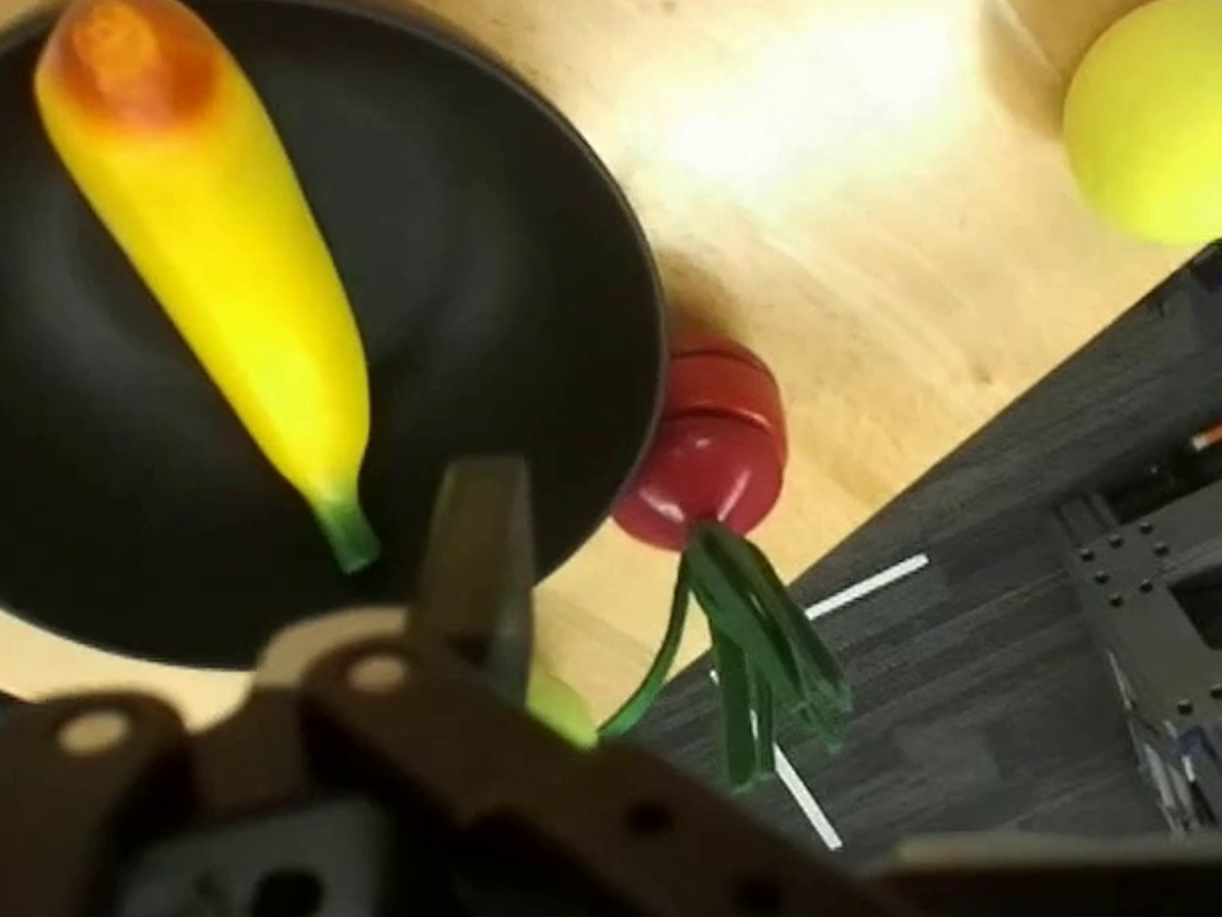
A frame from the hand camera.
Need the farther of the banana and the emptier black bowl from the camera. the emptier black bowl
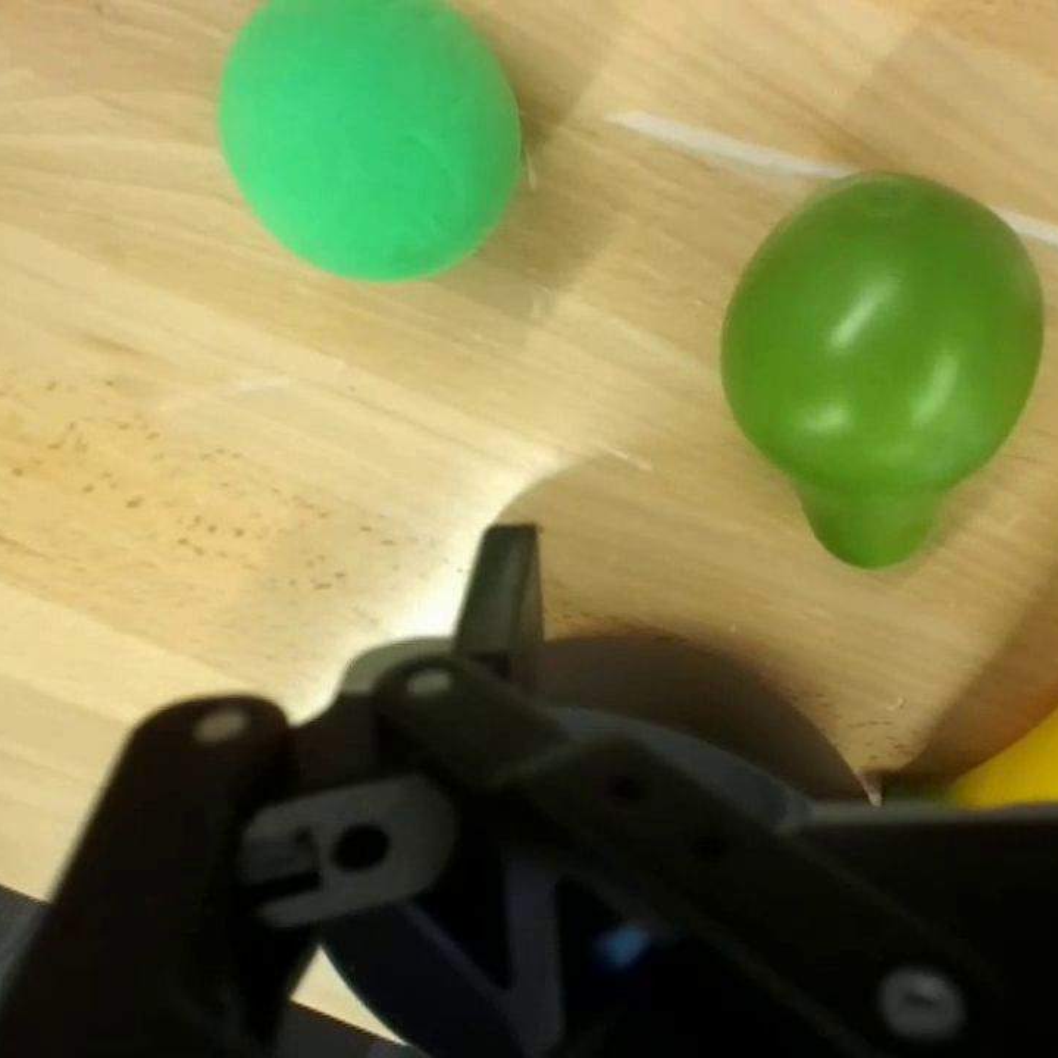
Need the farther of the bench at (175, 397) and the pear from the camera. the bench
